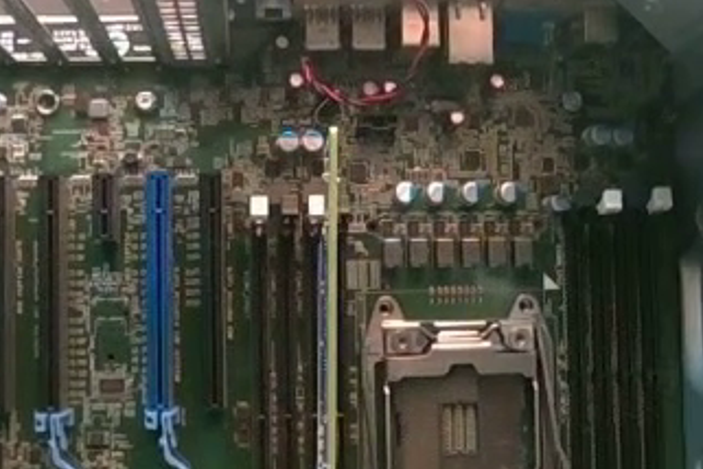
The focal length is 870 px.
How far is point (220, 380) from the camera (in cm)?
33.0
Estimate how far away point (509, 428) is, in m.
0.34
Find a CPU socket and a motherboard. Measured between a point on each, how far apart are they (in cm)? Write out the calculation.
CPU socket: at (458, 430), depth ≈ 33.6 cm
Motherboard: at (200, 321), depth ≈ 33.4 cm
Gap across the image ≈ 10.9 cm
Depth gap = 33.6 − 33.4 = 0.2 cm
Total distance = √(gap across the image² + depth gap²) = √(10.9² + 0.2²) = 10.9 cm
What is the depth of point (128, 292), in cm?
33.5
